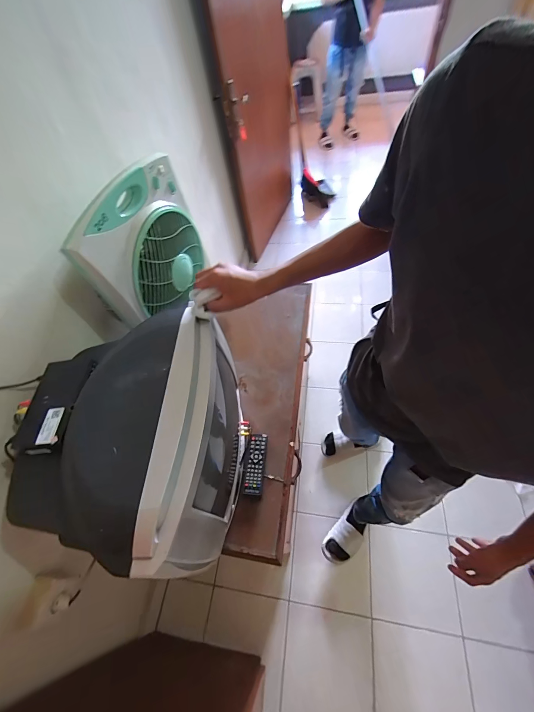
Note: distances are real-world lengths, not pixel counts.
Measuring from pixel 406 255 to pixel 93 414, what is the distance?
0.48 m

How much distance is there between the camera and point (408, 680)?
3.434 feet

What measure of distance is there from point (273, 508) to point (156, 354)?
17.65 inches

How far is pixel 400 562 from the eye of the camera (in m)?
1.19

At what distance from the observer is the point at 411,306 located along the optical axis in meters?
0.32

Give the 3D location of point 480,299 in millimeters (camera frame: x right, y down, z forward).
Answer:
(216, -58, 301)

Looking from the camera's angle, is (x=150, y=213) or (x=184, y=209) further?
(x=184, y=209)

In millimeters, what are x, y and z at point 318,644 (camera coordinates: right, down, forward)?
(186, 1035, 1108)

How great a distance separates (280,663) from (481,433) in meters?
1.27

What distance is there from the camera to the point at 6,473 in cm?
58.4

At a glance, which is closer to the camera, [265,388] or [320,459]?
[265,388]

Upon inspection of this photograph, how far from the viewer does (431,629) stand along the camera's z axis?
110.0 cm

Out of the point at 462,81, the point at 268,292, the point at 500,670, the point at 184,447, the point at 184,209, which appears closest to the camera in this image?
the point at 462,81

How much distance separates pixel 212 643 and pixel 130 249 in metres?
1.37

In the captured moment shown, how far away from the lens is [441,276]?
303 millimetres

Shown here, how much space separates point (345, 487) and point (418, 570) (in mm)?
375

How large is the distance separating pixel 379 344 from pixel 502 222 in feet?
0.78

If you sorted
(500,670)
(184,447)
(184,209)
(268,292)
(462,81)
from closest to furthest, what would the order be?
(462,81), (184,447), (268,292), (500,670), (184,209)

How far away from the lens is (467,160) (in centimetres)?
24.3

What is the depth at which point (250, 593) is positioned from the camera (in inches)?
46.74

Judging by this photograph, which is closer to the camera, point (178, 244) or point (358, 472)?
point (178, 244)

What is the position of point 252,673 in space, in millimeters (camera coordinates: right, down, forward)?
(-49, 1074, 1048)

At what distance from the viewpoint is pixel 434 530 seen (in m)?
1.21
